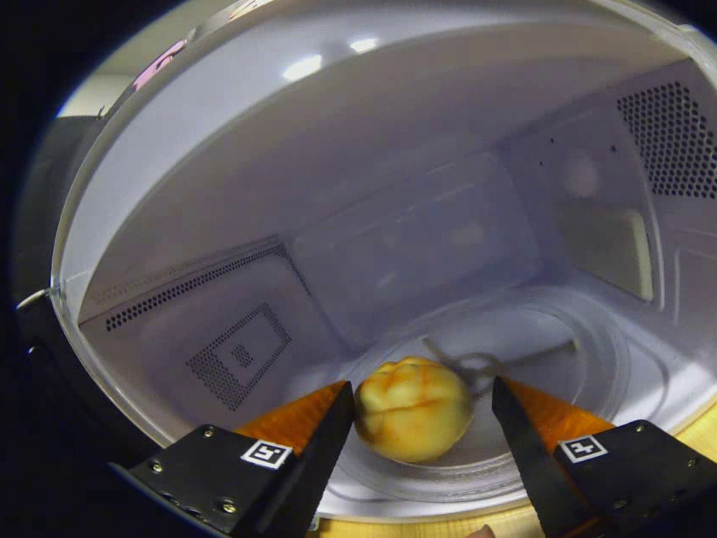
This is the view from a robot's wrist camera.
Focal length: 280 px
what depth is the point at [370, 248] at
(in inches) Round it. 13 inches
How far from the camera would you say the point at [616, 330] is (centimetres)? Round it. 12 centimetres
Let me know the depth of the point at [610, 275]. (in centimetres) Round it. 14 centimetres
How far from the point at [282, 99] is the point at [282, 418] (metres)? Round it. 0.14 metres
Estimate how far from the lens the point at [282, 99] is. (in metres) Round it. 0.08 metres
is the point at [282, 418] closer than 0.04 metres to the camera No
